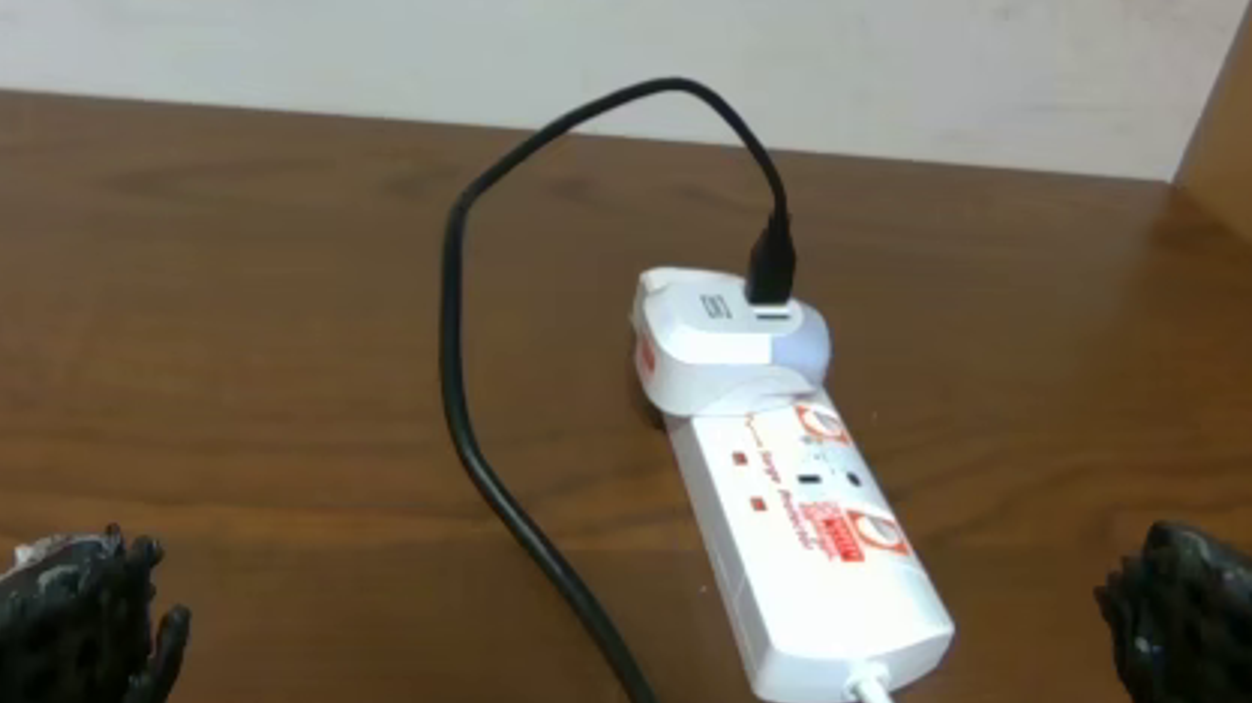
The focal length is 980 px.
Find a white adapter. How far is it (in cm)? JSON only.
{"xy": [842, 620], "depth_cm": 28.4}
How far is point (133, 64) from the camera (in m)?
0.56
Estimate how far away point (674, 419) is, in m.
0.37
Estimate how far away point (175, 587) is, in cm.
28.5
